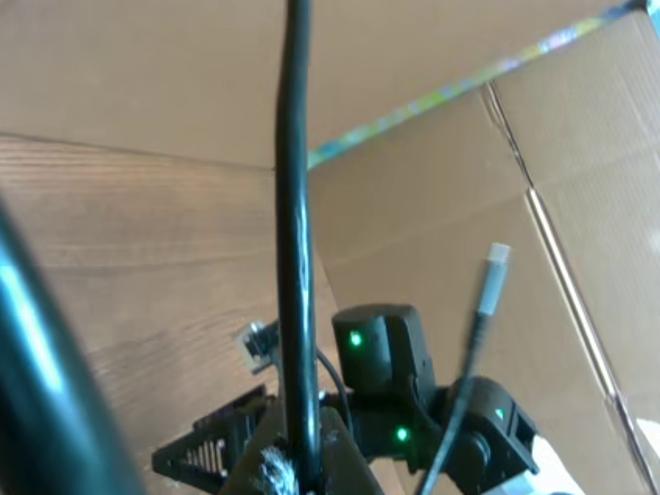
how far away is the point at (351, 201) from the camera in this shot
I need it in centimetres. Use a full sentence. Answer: By my estimate, the point at (351, 201) is 106.0 centimetres from the camera.
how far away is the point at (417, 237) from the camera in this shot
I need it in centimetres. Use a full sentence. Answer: By my estimate, the point at (417, 237) is 100.0 centimetres from the camera.
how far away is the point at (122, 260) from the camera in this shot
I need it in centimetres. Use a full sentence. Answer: By my estimate, the point at (122, 260) is 61.9 centimetres from the camera.
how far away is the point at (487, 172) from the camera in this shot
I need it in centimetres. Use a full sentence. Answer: By my estimate, the point at (487, 172) is 93.1 centimetres from the camera.
